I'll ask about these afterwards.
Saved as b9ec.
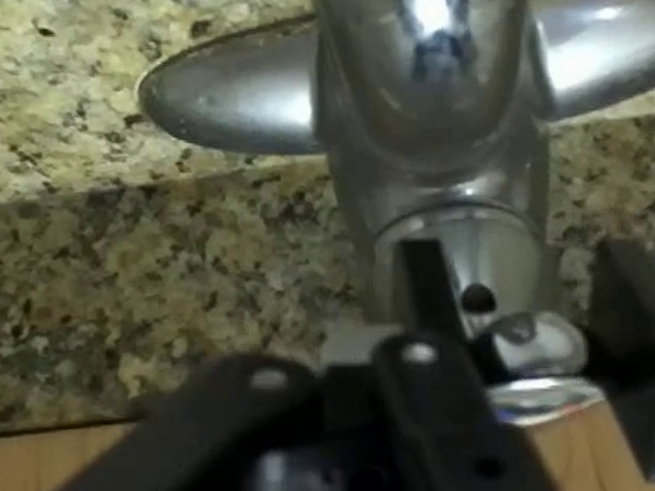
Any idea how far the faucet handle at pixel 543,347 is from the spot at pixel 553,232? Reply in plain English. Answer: Taking depth into account, the faucet handle at pixel 543,347 and the spot at pixel 553,232 are 15.1 centimeters apart.
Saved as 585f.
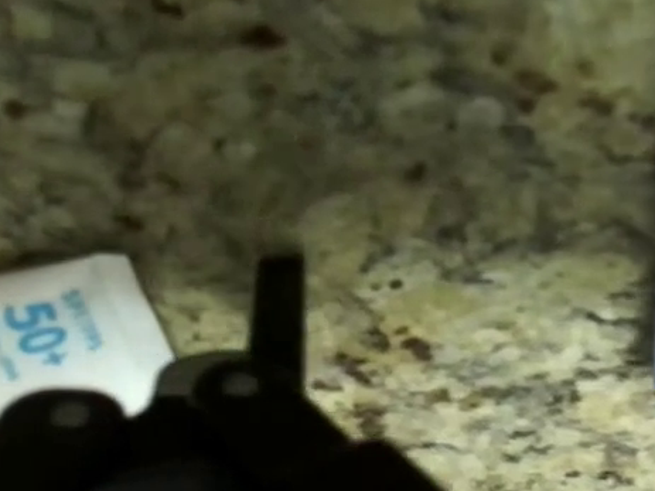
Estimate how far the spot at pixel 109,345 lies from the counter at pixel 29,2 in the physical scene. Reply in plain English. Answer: The 3D distance between the counter at pixel 29,2 and the spot at pixel 109,345 comes to 6.5 centimeters.
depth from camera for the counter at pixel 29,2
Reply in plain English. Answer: The camera sees the counter at pixel 29,2 at a depth of 12.2 centimeters.
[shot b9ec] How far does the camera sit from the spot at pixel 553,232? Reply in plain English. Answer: Judging by eye, the spot at pixel 553,232 is 30.9 centimeters from the camera.
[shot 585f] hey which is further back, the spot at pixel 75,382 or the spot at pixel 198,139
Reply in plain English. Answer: Of the two, the spot at pixel 75,382 and the spot at pixel 198,139, the farther is the spot at pixel 75,382.
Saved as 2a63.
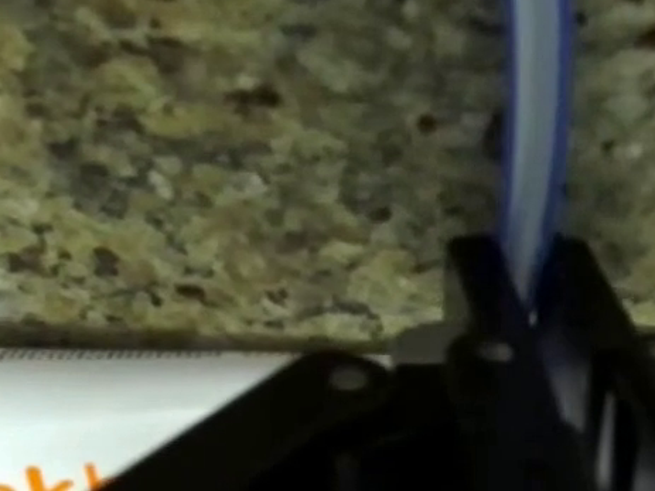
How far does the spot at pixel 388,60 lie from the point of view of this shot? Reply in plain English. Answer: The spot at pixel 388,60 has a depth from the camera of 14.8 centimeters.
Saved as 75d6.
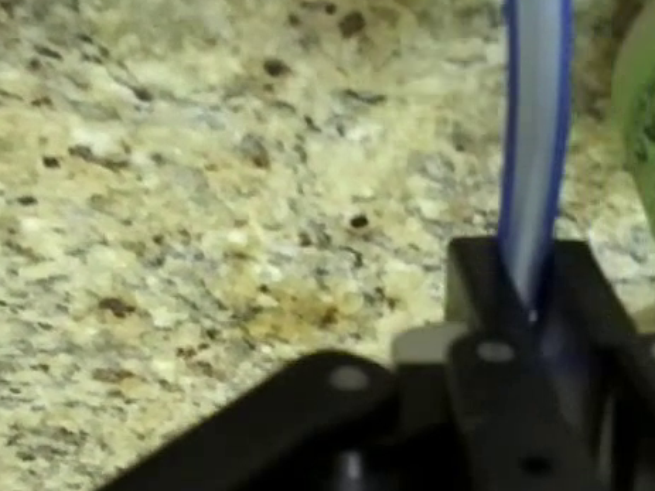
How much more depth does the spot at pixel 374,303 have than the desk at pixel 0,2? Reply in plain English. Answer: Along the optical axis, the spot at pixel 374,303 lies beyond the desk at pixel 0,2 by 8.6 centimeters.
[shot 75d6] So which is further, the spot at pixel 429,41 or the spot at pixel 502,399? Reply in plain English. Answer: Of the spot at pixel 429,41 and the spot at pixel 502,399, the camera is farther from the spot at pixel 429,41.
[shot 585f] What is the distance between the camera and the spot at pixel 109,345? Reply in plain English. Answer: From the lens, the spot at pixel 109,345 is about 16.9 centimeters away.
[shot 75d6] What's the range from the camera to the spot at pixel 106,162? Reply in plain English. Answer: The estimated depth of the spot at pixel 106,162 from the camera is 25.3 centimeters.
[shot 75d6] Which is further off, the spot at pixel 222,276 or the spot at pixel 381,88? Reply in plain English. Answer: Of the spot at pixel 222,276 and the spot at pixel 381,88, the more distant from the viewpoint is the spot at pixel 222,276.
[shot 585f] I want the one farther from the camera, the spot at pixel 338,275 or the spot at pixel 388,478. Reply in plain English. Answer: When the spot at pixel 338,275 and the spot at pixel 388,478 are compared by camera distance, the farther is the spot at pixel 338,275.
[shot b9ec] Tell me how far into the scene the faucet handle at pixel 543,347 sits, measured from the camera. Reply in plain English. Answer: The z-distance from the camera to the faucet handle at pixel 543,347 is 16.3 centimeters.
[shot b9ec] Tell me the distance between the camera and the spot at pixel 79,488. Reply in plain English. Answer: The image puts the spot at pixel 79,488 at a depth of 10.3 centimeters.
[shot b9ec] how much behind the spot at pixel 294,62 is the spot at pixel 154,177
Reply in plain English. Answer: The spot at pixel 154,177 is farther from the camera than the spot at pixel 294,62 by 6.7 centimeters.
